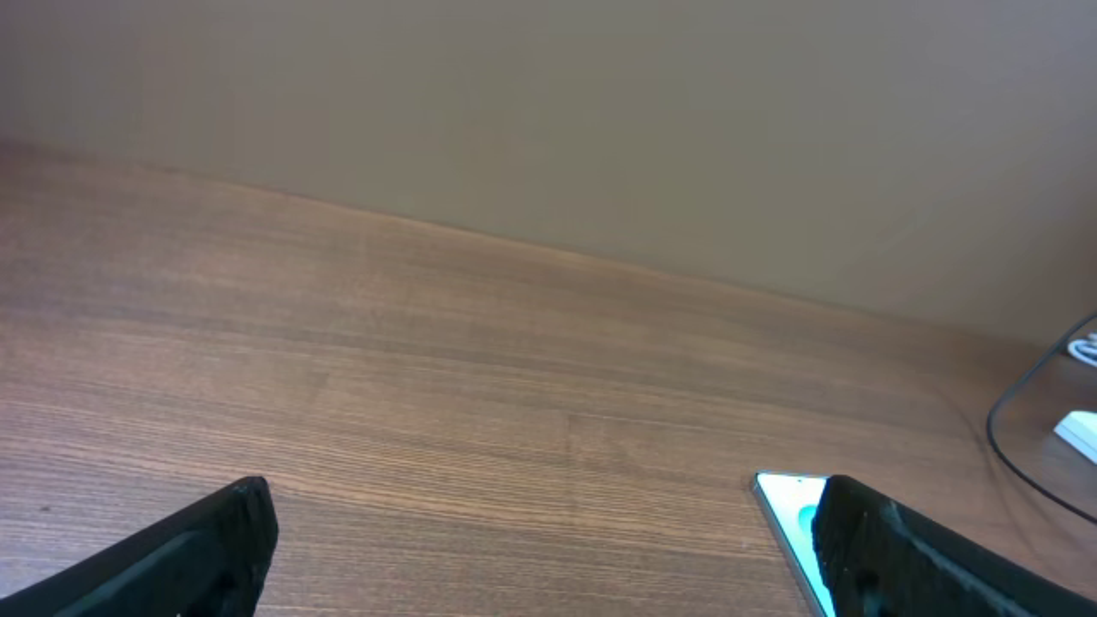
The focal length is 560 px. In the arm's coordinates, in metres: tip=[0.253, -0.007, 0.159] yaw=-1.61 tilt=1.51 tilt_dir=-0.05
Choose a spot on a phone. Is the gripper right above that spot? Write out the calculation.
Phone: pixel (791, 491)
Where the gripper would land: below the picture
Error right in the picture ≈ 0.205 m
Error up in the picture ≈ 0.192 m
Picture right, in the arm's axes = (cos(yaw), sin(yaw)) = (cos(-1.61), sin(-1.61)) = (-0.039, -0.999)
Picture up, in the arm's axes = (-sin(yaw), cos(yaw)) = (0.999, -0.039)
Move = error right × picture right + error up × picture up = 0.205 × (-0.039, -0.999) + 0.192 × (0.999, -0.039) = (0.184, -0.212) m
Goal = tip + move = (0.253, -0.007) + (0.184, -0.212) = (0.437, -0.219) m
Length of the move = √(0.184² + (-0.212)²) = 0.281 m
Lined up (within 0.02 m)? 0.281 ≥ 0.02, so no
